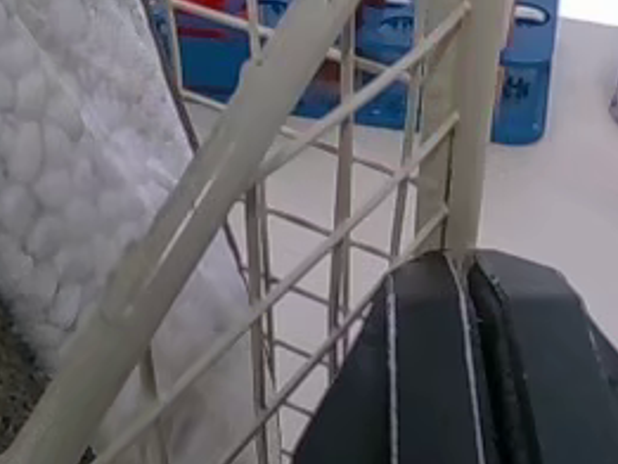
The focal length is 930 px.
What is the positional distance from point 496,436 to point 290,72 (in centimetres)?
3.4

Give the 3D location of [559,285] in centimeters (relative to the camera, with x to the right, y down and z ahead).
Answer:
(2.2, 0.5, 8.2)

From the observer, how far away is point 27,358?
0.105 metres

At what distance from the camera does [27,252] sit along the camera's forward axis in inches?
3.82

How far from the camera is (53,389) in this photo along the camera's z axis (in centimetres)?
7.6

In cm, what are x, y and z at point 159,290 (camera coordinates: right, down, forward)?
(-1.2, 0.5, 7.6)

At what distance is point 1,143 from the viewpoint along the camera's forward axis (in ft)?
0.302

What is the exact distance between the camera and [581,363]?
71 millimetres

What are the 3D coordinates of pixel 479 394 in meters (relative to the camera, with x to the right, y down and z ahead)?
(0.013, 0.012, 0.071)

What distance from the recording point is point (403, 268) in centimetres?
9.0

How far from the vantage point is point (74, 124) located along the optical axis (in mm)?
95

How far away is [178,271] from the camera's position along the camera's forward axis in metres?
0.076

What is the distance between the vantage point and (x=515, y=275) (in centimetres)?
8.5
